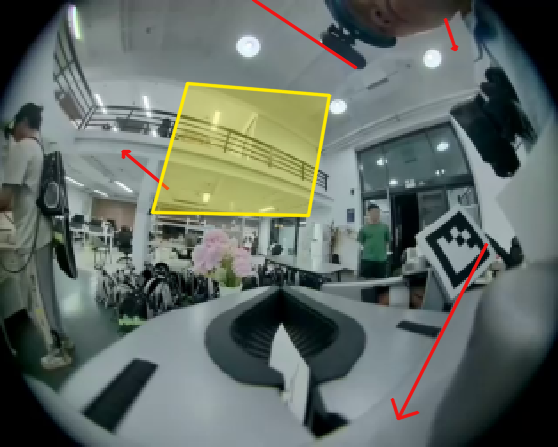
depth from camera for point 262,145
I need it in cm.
Close to 334 centimeters.
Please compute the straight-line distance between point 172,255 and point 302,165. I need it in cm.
The distance is about 467 centimeters.
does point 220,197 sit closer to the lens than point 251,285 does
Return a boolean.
False
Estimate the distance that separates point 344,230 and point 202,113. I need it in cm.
approx 685 centimeters
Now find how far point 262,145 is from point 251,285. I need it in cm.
~345 centimeters
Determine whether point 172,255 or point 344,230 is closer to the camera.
Going with point 172,255.
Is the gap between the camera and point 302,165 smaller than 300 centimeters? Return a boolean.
False
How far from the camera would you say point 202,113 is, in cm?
385 centimeters from the camera.
